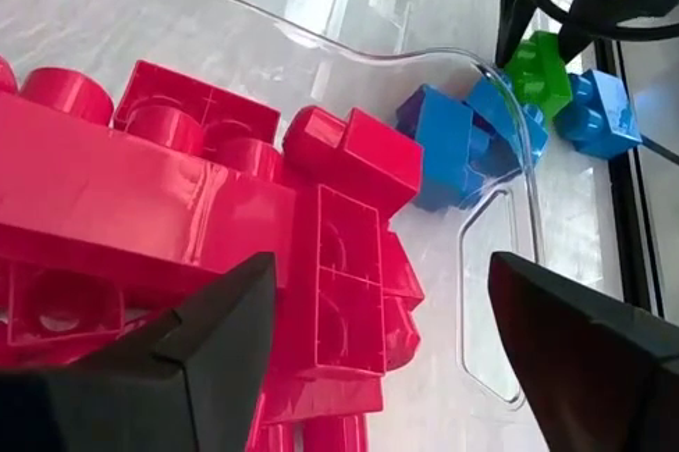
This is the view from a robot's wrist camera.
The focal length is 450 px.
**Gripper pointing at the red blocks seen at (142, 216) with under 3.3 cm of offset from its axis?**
No.

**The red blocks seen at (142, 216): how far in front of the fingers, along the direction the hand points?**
2.8 cm.

